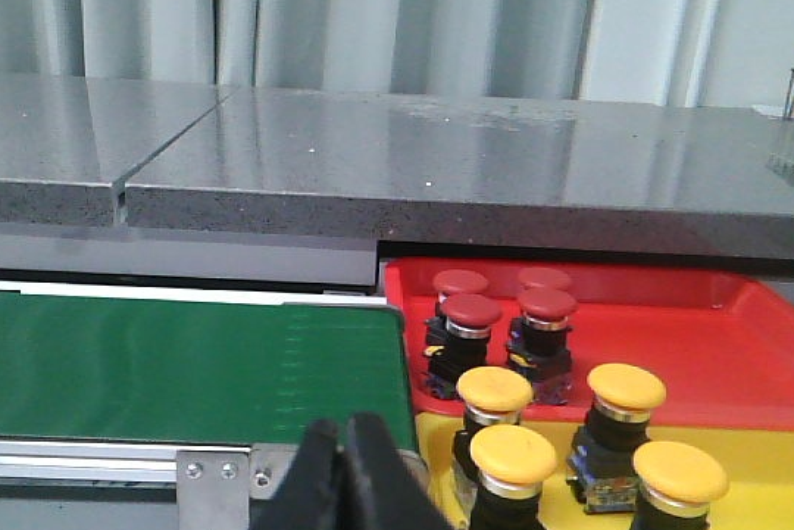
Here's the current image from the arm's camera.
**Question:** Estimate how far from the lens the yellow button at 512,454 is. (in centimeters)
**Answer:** 31.7 centimeters

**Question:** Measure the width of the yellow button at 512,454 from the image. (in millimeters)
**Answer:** 36 millimeters

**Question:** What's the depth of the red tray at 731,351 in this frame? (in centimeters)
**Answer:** 57.0 centimeters

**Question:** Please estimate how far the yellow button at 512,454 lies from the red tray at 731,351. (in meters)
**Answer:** 0.342 meters

